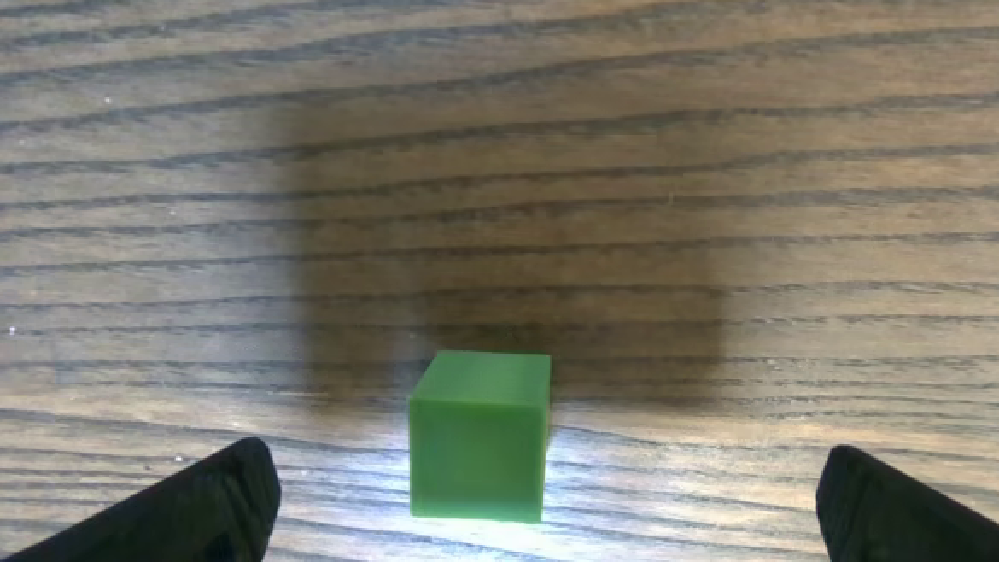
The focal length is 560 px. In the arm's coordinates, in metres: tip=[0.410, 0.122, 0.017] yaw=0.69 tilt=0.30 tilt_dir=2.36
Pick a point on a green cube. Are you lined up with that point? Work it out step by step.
Green cube: pixel (480, 400)
Spot straight below the gripper: (547, 455)
Offset right in the image ≈ -0.013 m
Offset up in the image ≈ 0.009 m
Image right, in the arm's axes = (cos(yaw), sin(yaw)) = (cos(0.69), sin(0.69)) = (0.771, 0.637)
Image up, in the arm's axes = (-sin(yaw), cos(yaw)) = (-0.637, 0.771)
Move = offset right × image right + offset up × image up = -0.013 × (0.771, 0.637) + 0.009 × (-0.637, 0.771) = (-0.016, -0.001) m
Target = tip + move = (0.410, 0.122) + (-0.016, -0.001) = (0.394, 0.121) m
Distance to move = √((-0.016)² + (-0.001)²) = 0.016 m
Lined up (within 0.02 m)? 0.016 < 0.02, so yes
